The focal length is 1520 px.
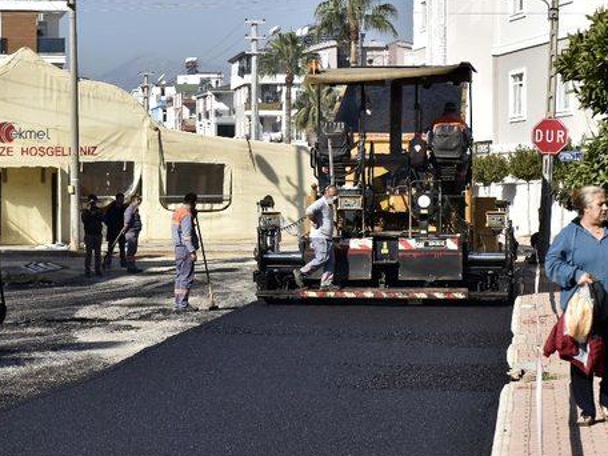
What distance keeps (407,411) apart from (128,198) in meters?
28.9

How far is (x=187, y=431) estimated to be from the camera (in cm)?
1059

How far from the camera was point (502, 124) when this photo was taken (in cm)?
4827

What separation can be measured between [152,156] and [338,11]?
34.5m

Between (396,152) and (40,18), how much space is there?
4948 cm

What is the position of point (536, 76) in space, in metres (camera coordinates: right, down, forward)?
(6.90, -4.49, 45.31)

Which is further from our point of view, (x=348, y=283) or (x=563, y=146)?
(x=563, y=146)

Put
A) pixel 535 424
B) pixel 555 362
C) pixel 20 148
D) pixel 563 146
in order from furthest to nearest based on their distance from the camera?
1. pixel 20 148
2. pixel 563 146
3. pixel 555 362
4. pixel 535 424

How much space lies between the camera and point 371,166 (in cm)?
2185

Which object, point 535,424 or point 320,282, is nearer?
point 535,424

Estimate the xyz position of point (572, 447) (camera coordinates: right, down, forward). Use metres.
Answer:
(1.60, 1.30, 9.11)

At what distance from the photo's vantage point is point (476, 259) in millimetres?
21056

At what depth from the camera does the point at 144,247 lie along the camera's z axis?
38666mm

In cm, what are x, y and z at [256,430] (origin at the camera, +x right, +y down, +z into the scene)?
(-33, 142, 1067)

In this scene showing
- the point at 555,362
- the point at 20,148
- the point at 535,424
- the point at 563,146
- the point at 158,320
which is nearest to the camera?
the point at 535,424

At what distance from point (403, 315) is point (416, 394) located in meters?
7.01

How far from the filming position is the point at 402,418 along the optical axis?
11.2m

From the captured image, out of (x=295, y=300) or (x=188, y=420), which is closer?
(x=188, y=420)

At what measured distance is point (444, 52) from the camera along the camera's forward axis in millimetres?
52900

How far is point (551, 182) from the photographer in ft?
96.7

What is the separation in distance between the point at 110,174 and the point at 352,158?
19050mm

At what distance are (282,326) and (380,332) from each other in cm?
134

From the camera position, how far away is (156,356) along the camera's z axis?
48.9 feet
